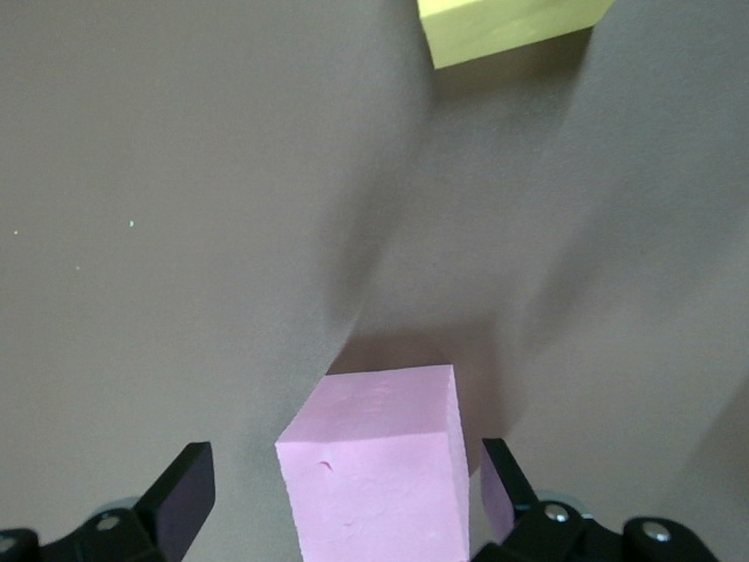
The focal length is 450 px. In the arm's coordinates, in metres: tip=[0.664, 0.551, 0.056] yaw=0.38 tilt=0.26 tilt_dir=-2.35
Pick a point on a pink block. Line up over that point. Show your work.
Pink block: at (370, 451)
Spot straight below the gripper: (347, 447)
Offset right in the picture ≈ 0.010 m
Offset up in the picture ≈ 0.003 m
Picture right, in the arm's axes = (cos(yaw), sin(yaw)) = (cos(0.38), sin(0.38)) = (0.929, 0.371)
Picture up, in the arm's axes = (-sin(yaw), cos(yaw)) = (-0.371, 0.929)
Move = offset right × picture right + offset up × picture up = 0.010 × (0.929, 0.371) + 0.003 × (-0.371, 0.929) = (0.008, 0.006) m
New position = tip + move = (0.664, 0.551) + (0.008, 0.006) = (0.672, 0.557) m
Length of the move = √(0.008² + 0.006²) = 0.010 m
Lined up already (within 0.02 m)? 0.010 < 0.02, so yes
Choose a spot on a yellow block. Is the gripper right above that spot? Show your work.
Yellow block: at (464, 29)
Spot straight below the gripper: (347, 447)
Offset right in the picture ≈ 0.038 m
Offset up in the picture ≈ 0.140 m
Picture right, in the arm's axes = (cos(yaw), sin(yaw)) = (cos(0.38), sin(0.38)) = (0.929, 0.371)
Picture up, in the arm's axes = (-sin(yaw), cos(yaw)) = (-0.371, 0.929)
Move = offset right × picture right + offset up × picture up = 0.038 × (0.929, 0.371) + 0.140 × (-0.371, 0.929) = (-0.017, 0.144) m
New position = tip + move = (0.664, 0.551) + (-0.017, 0.144) = (0.647, 0.695) m
Length of the move = √((-0.017)² + 0.144²) = 0.145 m
Lined up (within 0.02 m)? 0.145 ≥ 0.02, so no
